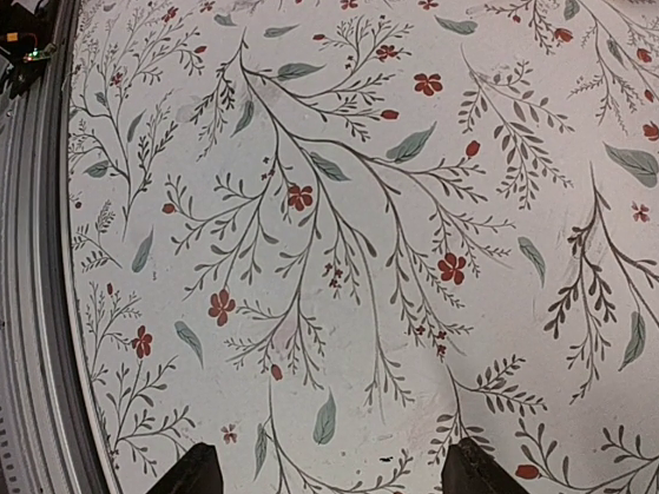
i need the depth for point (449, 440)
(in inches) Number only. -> 6.3
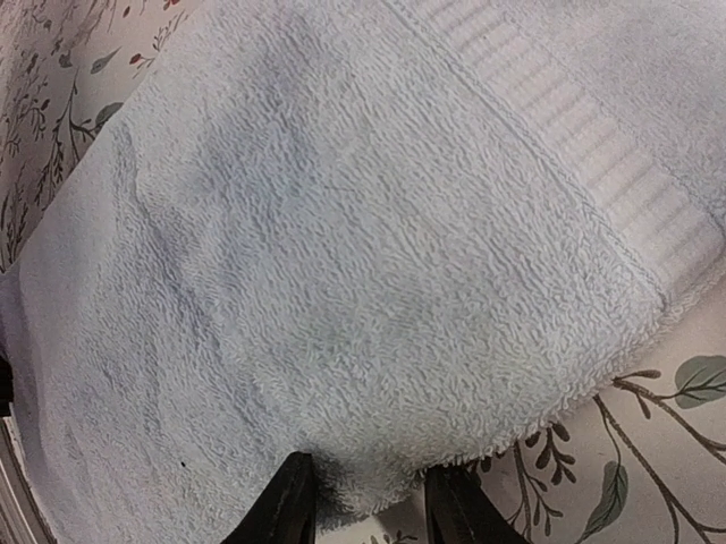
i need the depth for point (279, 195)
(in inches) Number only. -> 3.9
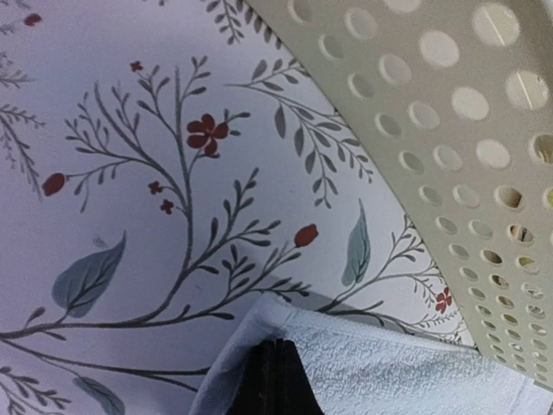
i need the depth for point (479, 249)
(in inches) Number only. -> 3.5
